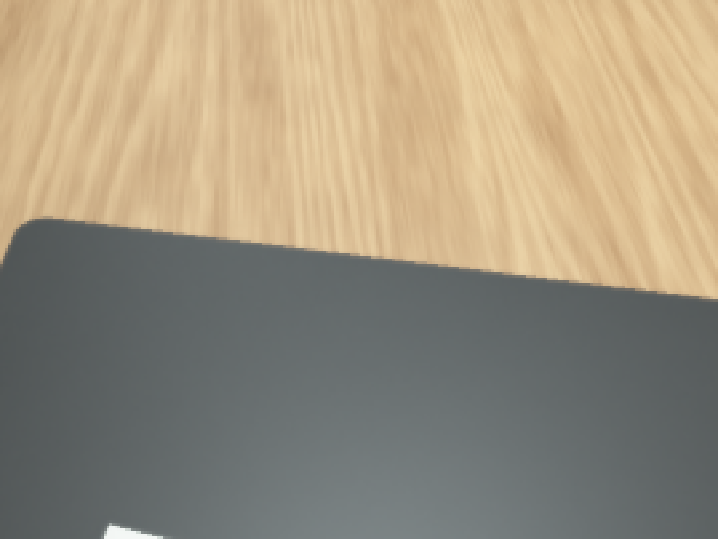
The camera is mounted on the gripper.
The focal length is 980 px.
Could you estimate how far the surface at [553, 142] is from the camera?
About 54.5 centimeters
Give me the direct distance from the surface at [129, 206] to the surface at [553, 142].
About 22.8 centimeters
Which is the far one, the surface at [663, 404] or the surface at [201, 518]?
The surface at [663, 404]
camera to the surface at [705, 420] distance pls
About 40.0 centimeters
